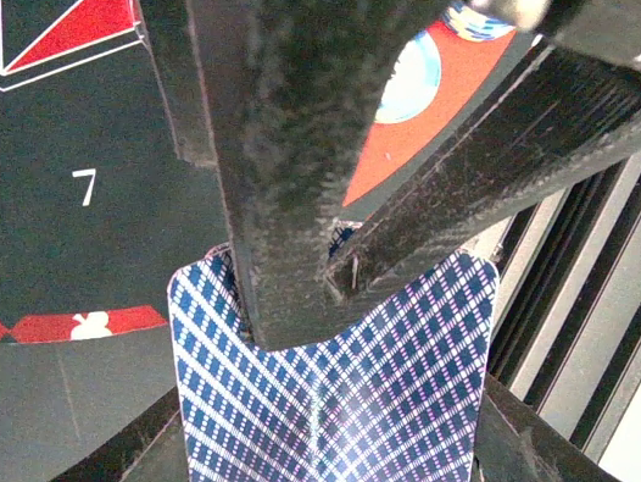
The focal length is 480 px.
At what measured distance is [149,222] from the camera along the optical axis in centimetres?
18.4

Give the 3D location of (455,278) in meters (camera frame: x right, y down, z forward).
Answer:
(0.023, 0.006, 0.079)

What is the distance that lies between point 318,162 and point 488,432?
0.181ft

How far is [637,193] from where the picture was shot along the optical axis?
0.206m

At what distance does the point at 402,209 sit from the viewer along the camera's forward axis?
0.068 m

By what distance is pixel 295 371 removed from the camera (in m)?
0.087

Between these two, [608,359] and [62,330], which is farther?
[608,359]

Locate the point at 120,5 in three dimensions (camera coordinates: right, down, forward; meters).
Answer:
(-0.074, -0.087, 0.175)

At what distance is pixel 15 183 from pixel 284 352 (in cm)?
14.7

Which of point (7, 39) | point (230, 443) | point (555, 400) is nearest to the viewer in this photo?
point (230, 443)

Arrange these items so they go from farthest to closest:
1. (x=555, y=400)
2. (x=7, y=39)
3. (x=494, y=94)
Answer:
(x=555, y=400)
(x=7, y=39)
(x=494, y=94)

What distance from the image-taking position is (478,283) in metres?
0.079

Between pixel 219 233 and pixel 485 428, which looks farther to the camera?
pixel 219 233

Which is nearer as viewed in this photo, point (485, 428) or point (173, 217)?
point (485, 428)

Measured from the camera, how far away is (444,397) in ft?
0.275

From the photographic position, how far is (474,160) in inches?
2.43

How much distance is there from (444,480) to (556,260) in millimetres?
153

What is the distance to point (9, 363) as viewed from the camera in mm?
186

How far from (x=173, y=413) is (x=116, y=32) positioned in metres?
0.155

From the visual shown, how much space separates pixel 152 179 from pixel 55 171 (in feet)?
0.115

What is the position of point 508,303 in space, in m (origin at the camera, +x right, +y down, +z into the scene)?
(0.085, 0.028, 0.213)

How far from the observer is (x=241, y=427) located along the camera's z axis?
0.084 m

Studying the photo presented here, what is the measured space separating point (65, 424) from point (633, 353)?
245 mm
